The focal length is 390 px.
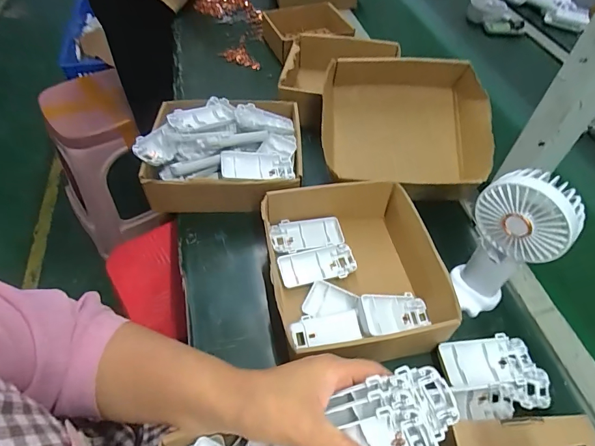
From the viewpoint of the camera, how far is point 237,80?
796 mm

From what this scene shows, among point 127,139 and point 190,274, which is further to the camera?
point 127,139

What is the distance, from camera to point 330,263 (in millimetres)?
505

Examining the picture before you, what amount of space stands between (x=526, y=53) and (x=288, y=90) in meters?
0.735

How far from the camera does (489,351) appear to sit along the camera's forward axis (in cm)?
41.9

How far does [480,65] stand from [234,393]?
1.133 meters

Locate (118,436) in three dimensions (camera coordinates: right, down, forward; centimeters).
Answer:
(-19.7, 23.6, 43.2)

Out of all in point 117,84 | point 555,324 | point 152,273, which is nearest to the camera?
point 555,324

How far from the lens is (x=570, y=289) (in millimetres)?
584

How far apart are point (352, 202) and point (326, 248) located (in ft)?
0.240

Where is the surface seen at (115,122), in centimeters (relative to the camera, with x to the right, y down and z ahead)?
(-51.2, -28.3, 109.9)

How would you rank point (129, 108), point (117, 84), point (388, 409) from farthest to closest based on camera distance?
point (117, 84) → point (129, 108) → point (388, 409)

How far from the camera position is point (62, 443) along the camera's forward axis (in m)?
0.254

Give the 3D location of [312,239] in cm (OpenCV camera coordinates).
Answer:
(2.1, 2.3, 53.3)

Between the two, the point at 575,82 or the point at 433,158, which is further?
the point at 433,158

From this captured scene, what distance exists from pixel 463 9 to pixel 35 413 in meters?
1.303

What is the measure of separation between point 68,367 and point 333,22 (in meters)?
0.840

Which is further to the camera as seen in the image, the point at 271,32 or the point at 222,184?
the point at 271,32

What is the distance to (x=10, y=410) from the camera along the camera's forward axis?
0.238 meters

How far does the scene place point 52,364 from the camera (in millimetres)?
332

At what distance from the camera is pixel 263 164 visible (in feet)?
1.745

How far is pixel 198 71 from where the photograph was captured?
802mm

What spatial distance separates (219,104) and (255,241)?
0.754 feet
